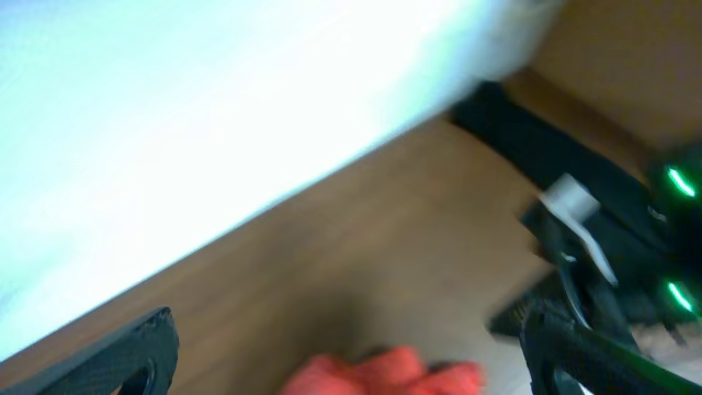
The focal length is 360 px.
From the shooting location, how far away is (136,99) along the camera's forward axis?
0.975ft

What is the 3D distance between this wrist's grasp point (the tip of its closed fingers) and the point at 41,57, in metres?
0.280

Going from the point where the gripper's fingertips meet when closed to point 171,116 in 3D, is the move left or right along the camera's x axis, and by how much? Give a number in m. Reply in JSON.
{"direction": "left", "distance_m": 0.167}

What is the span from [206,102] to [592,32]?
0.779 m

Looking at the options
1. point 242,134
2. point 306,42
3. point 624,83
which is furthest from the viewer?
point 624,83

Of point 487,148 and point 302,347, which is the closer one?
point 302,347

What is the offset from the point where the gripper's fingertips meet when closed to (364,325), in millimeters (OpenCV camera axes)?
(18, 137, 382)

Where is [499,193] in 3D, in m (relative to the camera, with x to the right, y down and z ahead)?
(0.259, -0.008, 0.623)

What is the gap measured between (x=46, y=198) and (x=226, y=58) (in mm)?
198

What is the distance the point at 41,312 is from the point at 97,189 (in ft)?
0.611

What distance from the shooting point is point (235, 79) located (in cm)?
34.8

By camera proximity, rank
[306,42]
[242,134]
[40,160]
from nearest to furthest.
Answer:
[40,160]
[306,42]
[242,134]

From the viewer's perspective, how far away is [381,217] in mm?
571

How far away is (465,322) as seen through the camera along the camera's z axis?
492 mm

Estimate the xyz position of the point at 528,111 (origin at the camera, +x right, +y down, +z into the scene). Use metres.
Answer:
(0.367, -0.181, 0.738)

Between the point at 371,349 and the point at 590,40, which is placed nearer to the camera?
the point at 371,349

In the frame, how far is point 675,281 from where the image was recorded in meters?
0.250

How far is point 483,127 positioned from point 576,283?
1.581 feet

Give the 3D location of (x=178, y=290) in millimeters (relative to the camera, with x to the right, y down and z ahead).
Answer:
(-234, 124, 478)

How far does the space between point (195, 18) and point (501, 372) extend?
0.521 m

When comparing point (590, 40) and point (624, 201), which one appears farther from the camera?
point (590, 40)

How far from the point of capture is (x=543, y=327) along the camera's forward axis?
0.085m

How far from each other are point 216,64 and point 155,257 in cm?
27.6

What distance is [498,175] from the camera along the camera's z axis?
64.7cm

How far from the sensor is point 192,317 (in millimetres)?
460

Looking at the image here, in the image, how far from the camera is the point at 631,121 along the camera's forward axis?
0.743 m

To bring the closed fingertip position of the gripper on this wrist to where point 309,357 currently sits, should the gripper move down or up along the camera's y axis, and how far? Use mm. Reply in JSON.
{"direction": "down", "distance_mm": 167}
